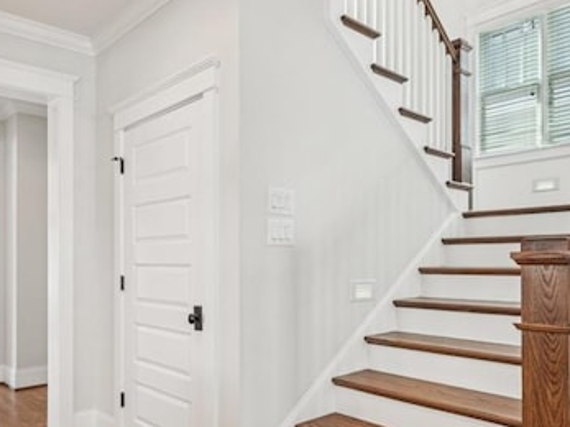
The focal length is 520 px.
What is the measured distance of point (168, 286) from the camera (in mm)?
2902

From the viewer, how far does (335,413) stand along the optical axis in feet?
8.80

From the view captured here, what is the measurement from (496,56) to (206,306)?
13.4 ft

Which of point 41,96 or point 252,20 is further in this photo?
point 41,96

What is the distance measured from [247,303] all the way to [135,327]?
1.13 m

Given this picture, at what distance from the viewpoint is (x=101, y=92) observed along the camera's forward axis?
12.0 ft

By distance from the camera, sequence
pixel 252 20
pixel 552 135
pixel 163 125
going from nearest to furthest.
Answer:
pixel 252 20 < pixel 163 125 < pixel 552 135

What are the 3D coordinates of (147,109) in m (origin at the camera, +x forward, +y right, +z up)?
(3.12, -0.82, 0.61)

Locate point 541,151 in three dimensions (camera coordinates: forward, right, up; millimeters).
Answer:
(4743, 2267, 528)

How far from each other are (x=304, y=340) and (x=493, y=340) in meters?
0.98

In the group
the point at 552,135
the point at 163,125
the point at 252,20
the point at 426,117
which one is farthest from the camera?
the point at 552,135

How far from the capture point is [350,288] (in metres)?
2.91

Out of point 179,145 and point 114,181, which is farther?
point 114,181

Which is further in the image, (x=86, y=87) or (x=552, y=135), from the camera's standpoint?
(x=552, y=135)

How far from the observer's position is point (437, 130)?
3831mm

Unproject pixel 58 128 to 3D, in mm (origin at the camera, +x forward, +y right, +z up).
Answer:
(3573, -1551, 567)

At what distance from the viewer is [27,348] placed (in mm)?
4819

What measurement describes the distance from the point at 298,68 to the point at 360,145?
60 centimetres

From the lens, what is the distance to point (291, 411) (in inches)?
99.6

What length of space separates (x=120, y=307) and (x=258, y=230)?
1368 mm

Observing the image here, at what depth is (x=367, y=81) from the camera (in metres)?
3.14

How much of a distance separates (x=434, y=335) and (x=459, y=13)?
3825 millimetres

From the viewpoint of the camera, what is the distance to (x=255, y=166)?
250cm
